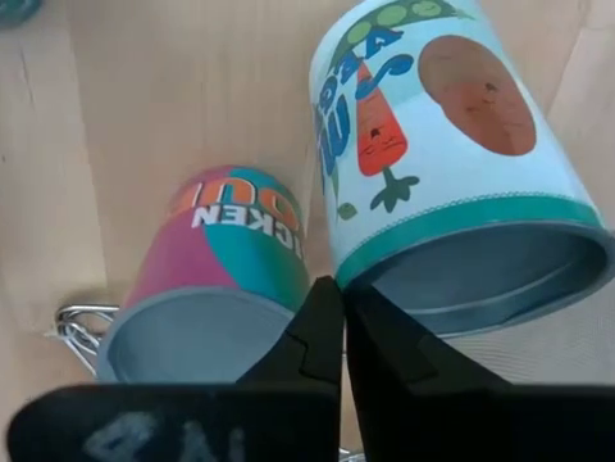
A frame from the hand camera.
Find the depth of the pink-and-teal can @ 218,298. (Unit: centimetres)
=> 10.6 centimetres
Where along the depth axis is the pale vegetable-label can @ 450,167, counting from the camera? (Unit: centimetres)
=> 8.6 centimetres
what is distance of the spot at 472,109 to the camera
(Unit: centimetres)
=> 9.3 centimetres
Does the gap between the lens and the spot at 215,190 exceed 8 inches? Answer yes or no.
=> no
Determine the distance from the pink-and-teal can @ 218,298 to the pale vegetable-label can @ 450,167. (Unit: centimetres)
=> 6.4 centimetres
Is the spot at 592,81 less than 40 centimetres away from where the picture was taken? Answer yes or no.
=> yes
